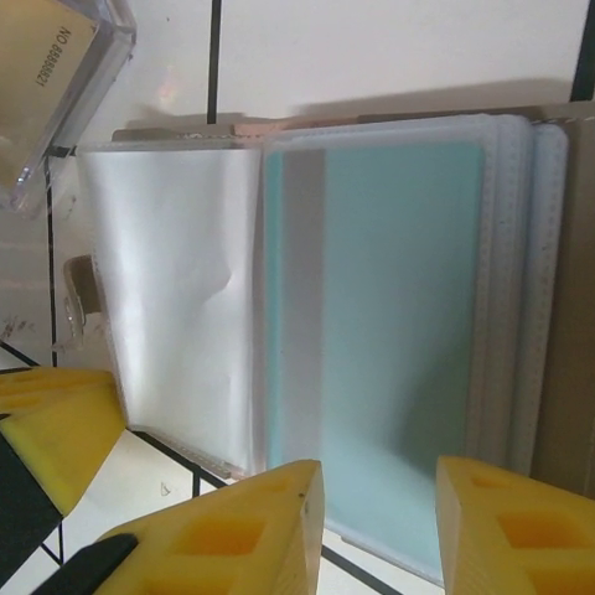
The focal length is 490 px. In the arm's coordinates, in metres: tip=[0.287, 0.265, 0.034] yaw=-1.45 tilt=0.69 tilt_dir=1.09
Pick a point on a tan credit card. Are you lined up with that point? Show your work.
Tan credit card: pixel (31, 44)
Where the gripper would land, going straight down: (412, 460)
Error right in the image ~ -0.124 m
Error up in the image ~ 0.111 m
Image right, in the arm's axes = (cos(yaw), sin(yaw)) = (cos(-1.45), sin(-1.45)) = (0.121, -0.993)
Image up, in the arm's axes = (-sin(yaw), cos(yaw)) = (0.993, 0.121)
Move = error right * image right + error up * image up = -0.124 * (0.121, -0.993) + 0.111 * (0.993, 0.121) = (0.095, 0.137) m
Target = tip + move = (0.287, 0.265) + (0.095, 0.137) = (0.382, 0.402) m
Distance to move = sqrt(0.095**2 + 0.137**2) = 0.167 m
Lined up (within 0.02 m)? 0.167 >= 0.02, so no
